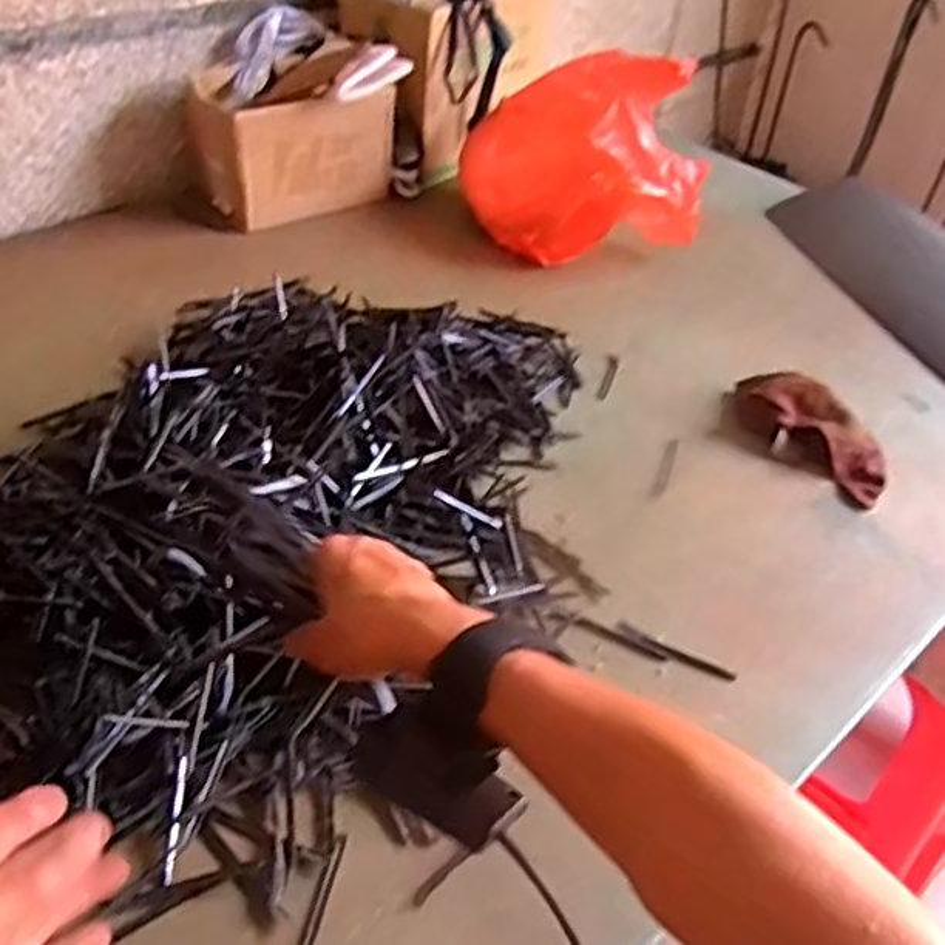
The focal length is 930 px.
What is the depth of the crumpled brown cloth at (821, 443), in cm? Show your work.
Edges: (735, 383), (886, 485)
Physical span: about 17.3 cm
Apparent span = sqrt((886 - 735)^2 + (485 - 383)^2) = 182 px
Distance from the camera = focal length * physical span / apparent span = 930 * 17.3 / 182 = 88.4 cm
